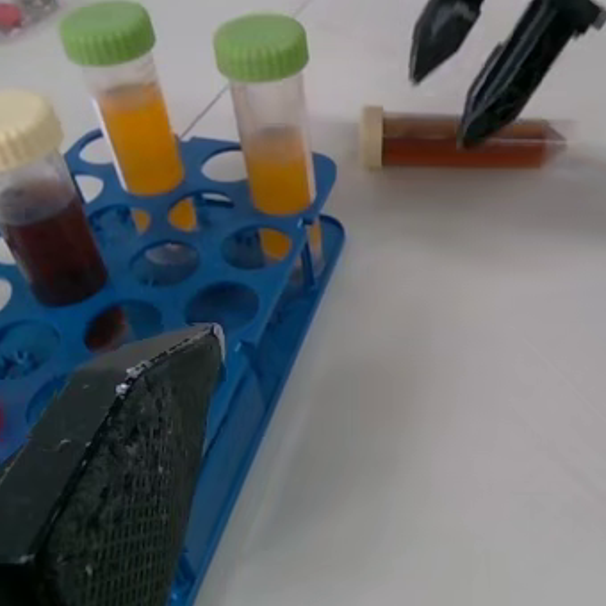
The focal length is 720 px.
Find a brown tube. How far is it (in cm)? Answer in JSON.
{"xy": [393, 139], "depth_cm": 38.3}
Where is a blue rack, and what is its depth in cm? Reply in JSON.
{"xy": [175, 277], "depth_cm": 28.3}
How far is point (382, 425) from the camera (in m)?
0.28
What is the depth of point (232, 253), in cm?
29.4
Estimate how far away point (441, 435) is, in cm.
27.8
